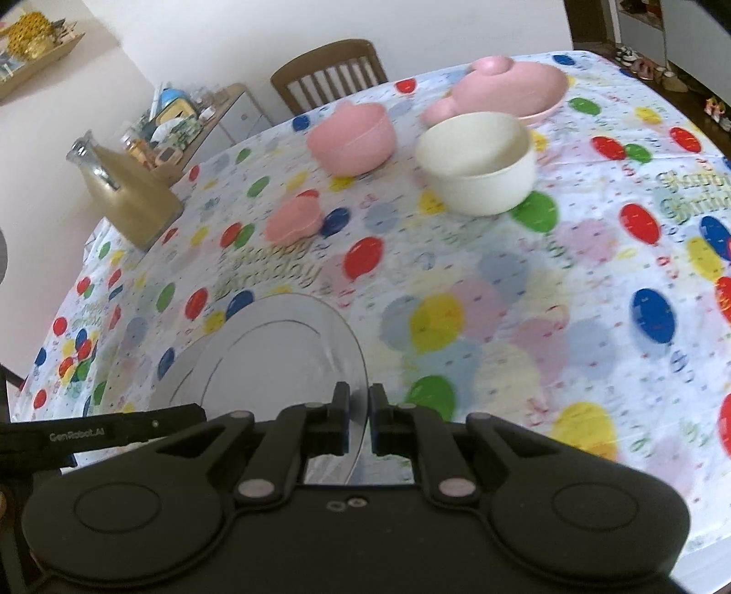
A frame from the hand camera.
What's the camera depth reading for point column 182, row 414?
A) 0.45 m
B) 0.19 m
C) 0.12 m
D) 0.29 m
B
How far off is point column 145, row 293 from whoever took this picture?
A) 0.24 m
B) 0.49 m
B
What depth does the camera see point column 611, row 137 at?
A) 0.51 m
B) 0.27 m
B
Is point column 352, row 225 out past 0.8 m from the camera?
A) No
B) Yes
A
